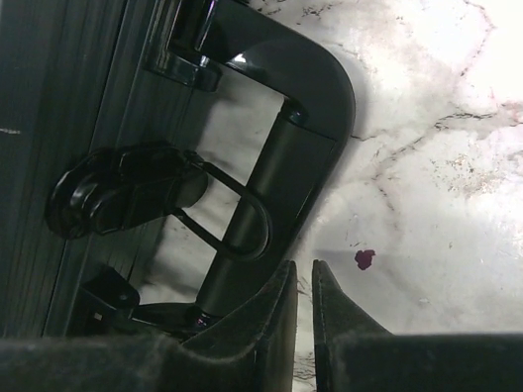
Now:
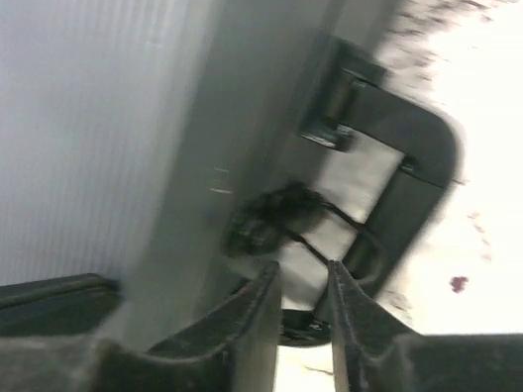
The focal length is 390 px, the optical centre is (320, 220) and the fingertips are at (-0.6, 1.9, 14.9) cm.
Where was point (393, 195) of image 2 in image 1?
[279, 150]
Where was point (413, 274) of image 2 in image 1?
[310, 250]
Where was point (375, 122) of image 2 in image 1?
[241, 51]
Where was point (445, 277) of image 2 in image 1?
[348, 252]
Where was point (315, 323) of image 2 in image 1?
[203, 317]
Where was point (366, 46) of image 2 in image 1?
out of view
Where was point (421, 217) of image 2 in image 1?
[314, 178]
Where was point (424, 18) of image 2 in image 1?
out of view
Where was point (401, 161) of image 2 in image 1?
[283, 106]
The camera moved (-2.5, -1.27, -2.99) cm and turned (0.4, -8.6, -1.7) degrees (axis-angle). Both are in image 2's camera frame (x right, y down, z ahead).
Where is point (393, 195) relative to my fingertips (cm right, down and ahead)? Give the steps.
Same point in image 1: (279, 150)
Lens distortion: small
Without the rotation = (279, 150) rotated by (-0.4, 8.6, 1.7) degrees = (340, 153)
Disparity in x = 340 - 393 = -53 px
Pixels from centre = 340 - 320 = 20 px
Depth = (focal length * move right - pixels from centre * move ahead) / disparity = (390 * (-2.5) - 20 * (-2.99)) / (-53) = (-975 - (-59.8)) / (-53) = -915.2 / (-53) = 17.3 cm
Right of the camera = (x - centre x) * depth / focal length = (393 - 320) * 17.3 / 390 = 3.2 cm
Down from the camera = (y - centre y) * depth / focal length = (195 - 220) * 17.3 / 390 = -1.1 cm
Offset = (right, down, depth) - fingertips = (3.2, -1.1, 17.3) - (-0.6, 1.9, 14.9) = (3.8, -3.0, 2.4) cm
Between the fingers? no
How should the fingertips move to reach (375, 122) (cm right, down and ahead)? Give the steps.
Same point in image 1: (241, 51)
Lens distortion: small
Without the rotation = (241, 51) rotated by (-0.4, 8.6, 1.7) degrees = (306, 56)
Disparity in x = 306 - 375 = -69 px
Pixels from centre = 306 - 320 = -14 px
Depth = (focal length * move right - pixels from centre * move ahead) / disparity = (390 * (-2.5) - (-14) * (-2.99)) / (-69) = (-975 - 41.86) / (-69) = -1016.86 / (-69) = 14.7 cm
Right of the camera = (x - centre x) * depth / focal length = (375 - 320) * 14.7 / 390 = 2.1 cm
Down from the camera = (y - centre y) * depth / focal length = (122 - 220) * 14.7 / 390 = -3.7 cm
Offset = (right, down, depth) - fingertips = (2.1, -3.7, 14.7) - (-0.6, 1.9, 14.9) = (2.7, -5.6, -0.2) cm
Between the fingers? no
